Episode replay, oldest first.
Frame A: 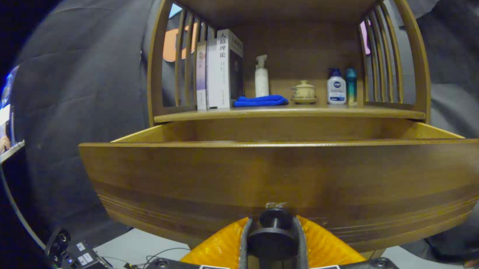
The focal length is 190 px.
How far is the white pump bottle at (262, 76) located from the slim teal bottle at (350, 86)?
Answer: 11.6 inches
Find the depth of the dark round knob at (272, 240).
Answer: 3.8 inches
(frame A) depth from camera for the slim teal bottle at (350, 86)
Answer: 20.1 inches
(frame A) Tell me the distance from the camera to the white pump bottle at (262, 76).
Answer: 22.4 inches
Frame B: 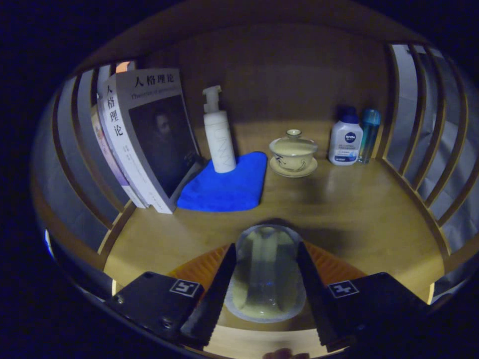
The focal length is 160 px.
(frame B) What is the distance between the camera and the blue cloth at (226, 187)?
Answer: 9.9 inches
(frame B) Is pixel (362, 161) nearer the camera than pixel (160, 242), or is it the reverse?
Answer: pixel (160, 242)
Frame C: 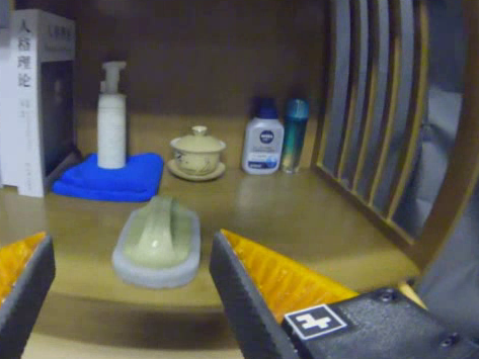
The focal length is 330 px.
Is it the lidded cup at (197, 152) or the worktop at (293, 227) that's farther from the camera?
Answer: the lidded cup
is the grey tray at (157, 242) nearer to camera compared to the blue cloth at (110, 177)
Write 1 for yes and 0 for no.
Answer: 1
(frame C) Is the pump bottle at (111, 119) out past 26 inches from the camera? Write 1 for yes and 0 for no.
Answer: 0
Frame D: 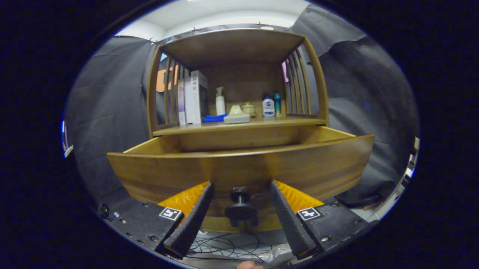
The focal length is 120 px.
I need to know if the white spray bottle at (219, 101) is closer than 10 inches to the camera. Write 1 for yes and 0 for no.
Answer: 0
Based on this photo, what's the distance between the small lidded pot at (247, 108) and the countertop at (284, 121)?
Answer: 10.6 inches
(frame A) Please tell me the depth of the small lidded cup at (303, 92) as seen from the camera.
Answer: 20.1 inches
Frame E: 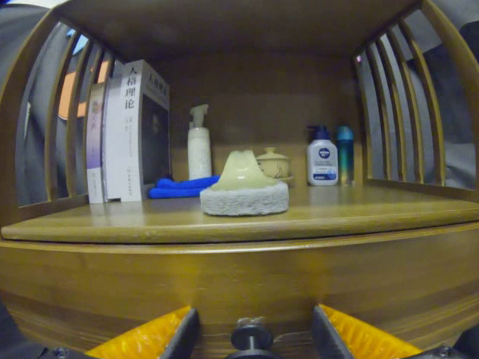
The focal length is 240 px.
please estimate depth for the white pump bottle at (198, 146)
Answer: 17.8 inches
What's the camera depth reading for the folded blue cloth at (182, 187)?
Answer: 14.0 inches
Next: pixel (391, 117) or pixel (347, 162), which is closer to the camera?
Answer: pixel (391, 117)
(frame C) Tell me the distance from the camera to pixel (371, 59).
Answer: 14.8 inches
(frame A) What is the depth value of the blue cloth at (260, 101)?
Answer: 19.3 inches
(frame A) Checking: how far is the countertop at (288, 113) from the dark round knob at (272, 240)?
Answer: 8.7 inches
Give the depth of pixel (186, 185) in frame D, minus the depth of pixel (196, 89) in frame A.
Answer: -15.0 inches
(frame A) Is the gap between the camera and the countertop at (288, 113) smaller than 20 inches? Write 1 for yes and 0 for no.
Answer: 1
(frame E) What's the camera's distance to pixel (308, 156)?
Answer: 18.7 inches
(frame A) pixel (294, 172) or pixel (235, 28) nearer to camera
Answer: pixel (294, 172)
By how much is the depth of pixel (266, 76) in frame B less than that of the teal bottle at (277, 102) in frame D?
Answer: 14.7 inches
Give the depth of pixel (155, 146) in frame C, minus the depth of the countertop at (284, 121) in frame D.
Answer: 8.6 inches
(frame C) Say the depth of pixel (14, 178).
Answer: 13.7 inches
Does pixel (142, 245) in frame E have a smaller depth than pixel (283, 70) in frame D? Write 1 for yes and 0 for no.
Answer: 1
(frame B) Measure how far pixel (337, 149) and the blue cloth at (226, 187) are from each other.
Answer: 8.3 inches
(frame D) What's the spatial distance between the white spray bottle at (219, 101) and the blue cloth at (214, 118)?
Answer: 5.3 inches
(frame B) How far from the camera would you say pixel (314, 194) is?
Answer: 8.8 inches
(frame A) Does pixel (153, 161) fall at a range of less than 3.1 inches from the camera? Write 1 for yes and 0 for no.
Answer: 0
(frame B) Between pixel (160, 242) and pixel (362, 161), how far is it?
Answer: 16.1 inches
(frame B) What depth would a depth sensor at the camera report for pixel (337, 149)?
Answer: 9.9 inches
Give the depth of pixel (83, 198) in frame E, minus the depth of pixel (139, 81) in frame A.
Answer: -28.0 inches
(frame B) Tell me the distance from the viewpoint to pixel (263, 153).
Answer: 12.9 inches
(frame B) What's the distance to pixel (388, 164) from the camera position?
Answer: 8.7 inches
